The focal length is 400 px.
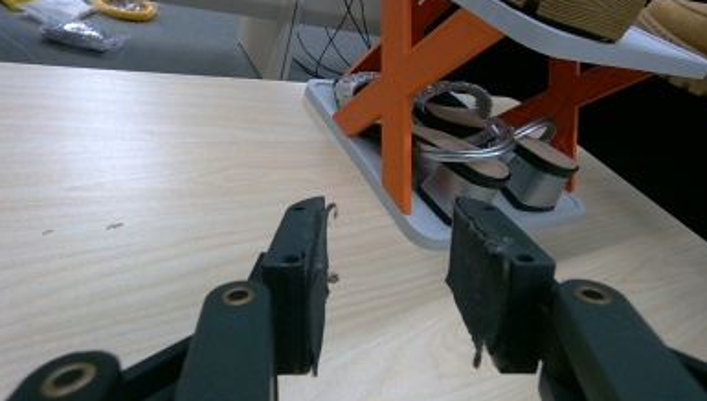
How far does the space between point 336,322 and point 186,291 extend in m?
0.087

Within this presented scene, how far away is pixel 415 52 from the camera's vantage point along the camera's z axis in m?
0.290

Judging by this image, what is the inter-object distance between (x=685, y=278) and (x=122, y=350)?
49.6 cm

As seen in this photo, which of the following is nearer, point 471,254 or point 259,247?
point 471,254

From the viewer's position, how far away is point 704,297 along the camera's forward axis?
0.384m

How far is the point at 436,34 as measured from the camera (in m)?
0.271

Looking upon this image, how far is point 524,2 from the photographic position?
222 millimetres

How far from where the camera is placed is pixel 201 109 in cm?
36.6

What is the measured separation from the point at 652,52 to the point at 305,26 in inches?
78.03

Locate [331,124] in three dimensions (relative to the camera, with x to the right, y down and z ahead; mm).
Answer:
(-22, -77, 405)

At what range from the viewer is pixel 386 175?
1.094 ft

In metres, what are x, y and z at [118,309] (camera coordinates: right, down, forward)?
(-0.120, 0.056, 0.203)

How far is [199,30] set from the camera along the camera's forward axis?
2.042m

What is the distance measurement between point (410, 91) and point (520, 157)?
0.141 metres

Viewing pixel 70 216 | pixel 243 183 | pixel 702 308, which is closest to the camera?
pixel 70 216

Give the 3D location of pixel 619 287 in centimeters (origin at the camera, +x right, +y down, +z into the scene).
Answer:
(23.9, 7.8, 35.2)

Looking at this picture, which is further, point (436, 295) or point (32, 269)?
point (436, 295)

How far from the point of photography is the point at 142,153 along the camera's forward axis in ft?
0.976

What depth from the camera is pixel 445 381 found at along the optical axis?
0.749 ft

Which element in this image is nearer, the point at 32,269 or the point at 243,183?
the point at 32,269

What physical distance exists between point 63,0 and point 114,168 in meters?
2.071

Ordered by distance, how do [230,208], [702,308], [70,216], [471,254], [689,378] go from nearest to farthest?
[689,378]
[471,254]
[70,216]
[230,208]
[702,308]

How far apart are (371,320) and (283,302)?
0.180 metres
